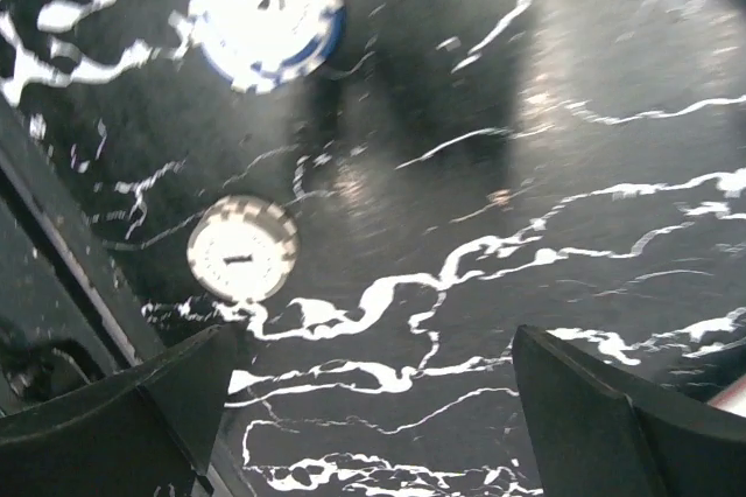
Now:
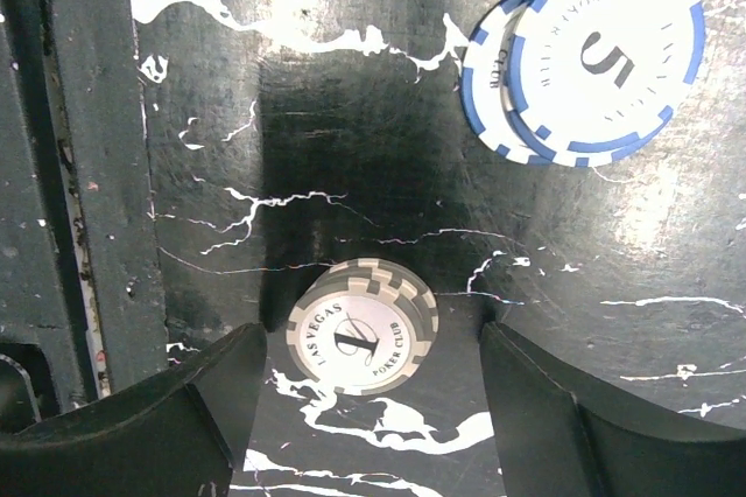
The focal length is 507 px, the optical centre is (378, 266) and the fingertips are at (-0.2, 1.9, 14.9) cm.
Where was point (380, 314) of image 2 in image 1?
[240, 233]
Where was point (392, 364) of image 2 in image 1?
[270, 267]
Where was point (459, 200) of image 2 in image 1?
[254, 133]
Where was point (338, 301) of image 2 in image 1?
[209, 234]
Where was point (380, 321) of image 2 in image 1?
[244, 238]
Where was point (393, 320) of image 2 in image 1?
[251, 234]
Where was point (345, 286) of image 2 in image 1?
[207, 222]
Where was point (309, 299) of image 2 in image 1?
[193, 240]
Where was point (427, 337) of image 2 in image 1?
[283, 239]
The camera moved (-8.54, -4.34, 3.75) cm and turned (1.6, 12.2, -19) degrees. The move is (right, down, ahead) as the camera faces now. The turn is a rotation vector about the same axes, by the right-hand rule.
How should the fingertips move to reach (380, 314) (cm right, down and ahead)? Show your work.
In image 1: (240, 233)
Lens distortion: small
Without the rotation = (240, 233) rotated by (-1.6, -12.2, 19) degrees = (136, 180)
Shift in x = 136 − 380 = -244 px
Pixels from centre = 136 − 378 = -242 px
Depth = (focal length × move right − pixels from centre × move ahead) / shift = (507 × (-8.54) − (-242) × 3.75) / (-244) = (-4329.78 − (-907.5)) / (-244) = -3422.28 / (-244) = 14.0 cm
Right of the camera = (x − centre x) × depth / focal length = (380 − 378) × 14.0 / 507 = 0.1 cm
Down from the camera = (y − centre y) × depth / focal length = (314 − 266) × 14.0 / 507 = 1.3 cm
Offset = (right, down, depth) − fingertips = (0.1, 1.3, 14.0) − (-0.2, 1.9, 14.9) = (0.3, -0.6, -0.9) cm
Between the fingers? maybe
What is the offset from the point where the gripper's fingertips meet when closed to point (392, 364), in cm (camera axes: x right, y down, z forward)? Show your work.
In image 1: (270, 267)
Lens distortion: small
Without the rotation = (270, 267) rotated by (-1.6, -12.2, 19) degrees = (156, 225)
Shift in x = 156 − 392 = -236 px
Pixels from centre = 156 − 378 = -222 px
Depth = (focal length × move right − pixels from centre × move ahead) / shift = (507 × (-8.54) − (-222) × 3.75) / (-236) = (-4329.78 − (-832.5)) / (-236) = -3497.28 / (-236) = 14.8 cm
Right of the camera = (x − centre x) × depth / focal length = (392 − 378) × 14.8 / 507 = 0.4 cm
Down from the camera = (y − centre y) × depth / focal length = (364 − 266) × 14.8 / 507 = 2.9 cm
Offset = (right, down, depth) − fingertips = (0.4, 2.9, 14.8) − (-0.2, 1.9, 14.9) = (0.6, 1.0, -0.1) cm
Between the fingers? yes
